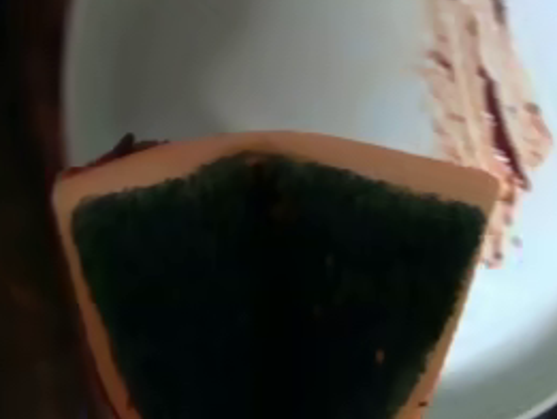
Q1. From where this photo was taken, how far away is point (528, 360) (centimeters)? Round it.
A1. About 22 cm.

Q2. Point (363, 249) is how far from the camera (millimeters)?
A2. About 81 mm.

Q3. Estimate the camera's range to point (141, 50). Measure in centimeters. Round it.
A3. About 21 cm.

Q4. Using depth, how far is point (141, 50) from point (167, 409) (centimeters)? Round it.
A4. About 15 cm.

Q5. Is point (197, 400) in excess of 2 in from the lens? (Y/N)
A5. Y.

